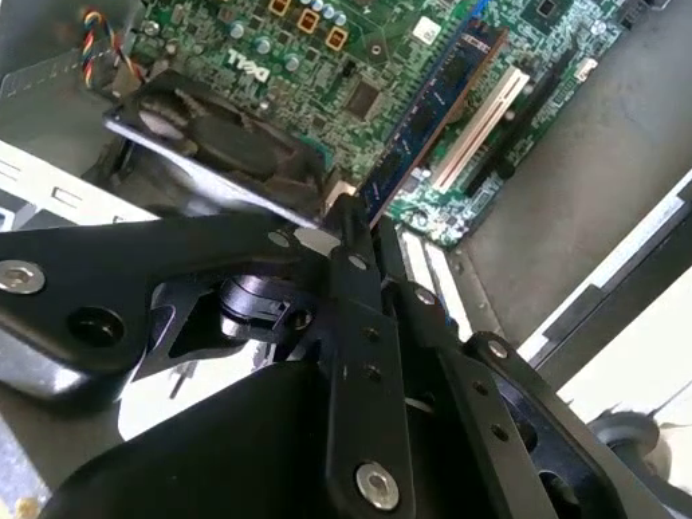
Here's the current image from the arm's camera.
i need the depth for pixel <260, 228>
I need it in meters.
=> Approximately 0.113 meters.
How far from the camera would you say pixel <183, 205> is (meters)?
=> Pixel <183, 205> sits about 0.205 meters away.
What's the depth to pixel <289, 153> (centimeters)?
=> 26.6 centimeters.
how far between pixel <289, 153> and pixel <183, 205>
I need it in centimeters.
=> Just about 7.8 centimeters.
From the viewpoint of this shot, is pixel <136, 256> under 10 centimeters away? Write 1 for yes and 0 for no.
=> 1
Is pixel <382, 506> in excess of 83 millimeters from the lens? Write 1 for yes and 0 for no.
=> 0
